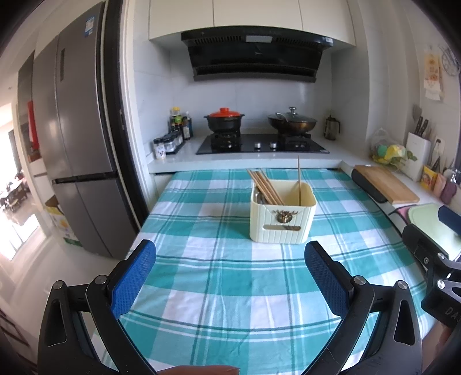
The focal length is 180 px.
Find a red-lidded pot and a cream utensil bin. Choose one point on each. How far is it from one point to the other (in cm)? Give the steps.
Red-lidded pot: at (223, 121), depth ≈ 98.8 cm
Cream utensil bin: at (268, 228), depth ≈ 43.6 cm
Difference across the image ≈ 51.6 cm
Depth difference = 98.8 − 43.6 = 55.2 cm
Straight-line distance = √(difference across the image² + depth difference²) = √(51.6² + 55.2²) = 75.6 cm
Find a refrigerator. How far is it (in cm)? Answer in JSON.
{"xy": [82, 136], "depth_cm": 71.8}
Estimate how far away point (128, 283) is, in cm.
7.3
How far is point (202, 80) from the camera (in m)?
1.08
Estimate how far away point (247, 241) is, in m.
0.47
